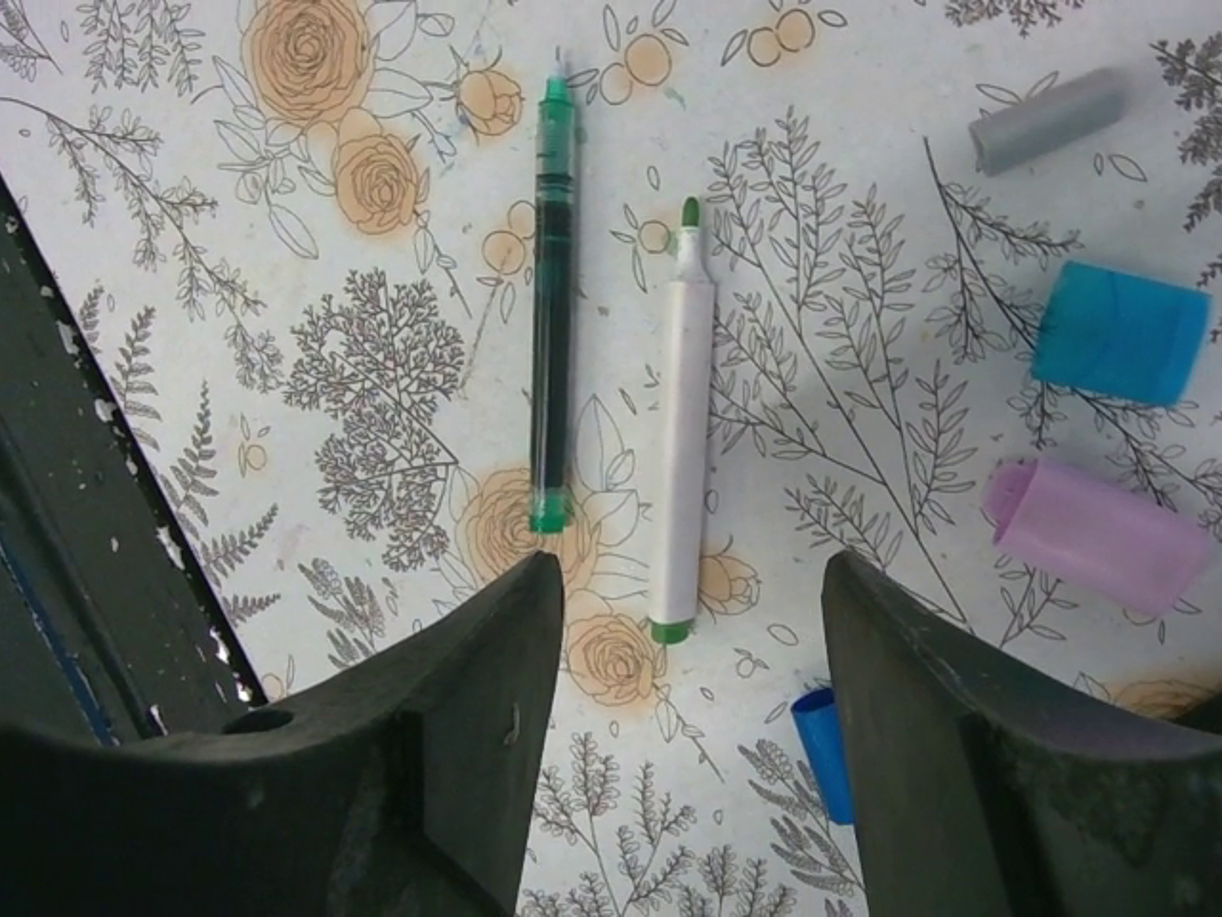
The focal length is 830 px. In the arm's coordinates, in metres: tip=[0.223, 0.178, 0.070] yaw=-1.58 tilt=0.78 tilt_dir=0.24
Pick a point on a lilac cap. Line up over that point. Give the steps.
Lilac cap: at (1112, 543)
Where the gripper would land: (755, 508)
Offset right in the picture ≈ 0.081 m
Offset up in the picture ≈ -0.002 m
Picture right, in the arm's axes = (cos(yaw), sin(yaw)) = (cos(-1.58), sin(-1.58)) = (-0.009, -1.000)
Picture up, in the arm's axes = (-sin(yaw), cos(yaw)) = (1.000, -0.009)
Move = offset right * picture right + offset up * picture up = 0.081 * (-0.009, -1.000) + (-0.002) * (1.000, -0.009) = (-0.003, -0.081) m
New position = tip + move = (0.223, 0.178) + (-0.003, -0.081) = (0.220, 0.097) m
Distance to move = sqrt((-0.003)^2 + (-0.081)^2) = 0.081 m
Already lined up (within 0.02 m)? 0.081 >= 0.02, so no
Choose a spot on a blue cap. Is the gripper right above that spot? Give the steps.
Blue cap: at (1123, 323)
Where the gripper would land: (755, 508)
Offset right in the picture ≈ 0.082 m
Offset up in the picture ≈ 0.045 m
Picture right, in the arm's axes = (cos(yaw), sin(yaw)) = (cos(-1.58), sin(-1.58)) = (-0.009, -1.000)
Picture up, in the arm's axes = (-sin(yaw), cos(yaw)) = (1.000, -0.009)
Move = offset right * picture right + offset up * picture up = 0.082 * (-0.009, -1.000) + 0.045 * (1.000, -0.009) = (0.044, -0.082) m
New position = tip + move = (0.223, 0.178) + (0.044, -0.082) = (0.267, 0.096) m
Distance to move = sqrt(0.044^2 + (-0.082)^2) = 0.093 m
Lined up (within 0.02 m)? 0.093 >= 0.02, so no
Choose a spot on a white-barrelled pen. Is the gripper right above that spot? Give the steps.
White-barrelled pen: at (690, 325)
Where the gripper would land: (755, 508)
Offset right in the picture ≈ -0.015 m
Offset up in the picture ≈ 0.046 m
Picture right, in the arm's axes = (cos(yaw), sin(yaw)) = (cos(-1.58), sin(-1.58)) = (-0.009, -1.000)
Picture up, in the arm's axes = (-sin(yaw), cos(yaw)) = (1.000, -0.009)
Move = offset right * picture right + offset up * picture up = -0.015 * (-0.009, -1.000) + 0.046 * (1.000, -0.009) = (0.046, 0.015) m
New position = tip + move = (0.223, 0.178) + (0.046, 0.015) = (0.269, 0.193) m
Distance to move = sqrt(0.046^2 + 0.015^2) = 0.048 m
Lined up (within 0.02 m)? 0.048 >= 0.02, so no
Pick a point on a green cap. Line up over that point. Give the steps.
Green cap: at (673, 631)
Where the gripper would land: (755, 508)
Offset right in the picture ≈ -0.020 m
Offset up in the picture ≈ -0.032 m
Picture right, in the arm's axes = (cos(yaw), sin(yaw)) = (cos(-1.58), sin(-1.58)) = (-0.009, -1.000)
Picture up, in the arm's axes = (-sin(yaw), cos(yaw)) = (1.000, -0.009)
Move = offset right * picture right + offset up * picture up = -0.020 * (-0.009, -1.000) + (-0.032) * (1.000, -0.009) = (-0.032, 0.020) m
New position = tip + move = (0.223, 0.178) + (-0.032, 0.020) = (0.191, 0.198) m
Distance to move = sqrt((-0.032)^2 + 0.020^2) = 0.038 m
Already lined up (within 0.02 m)? 0.038 >= 0.02, so no
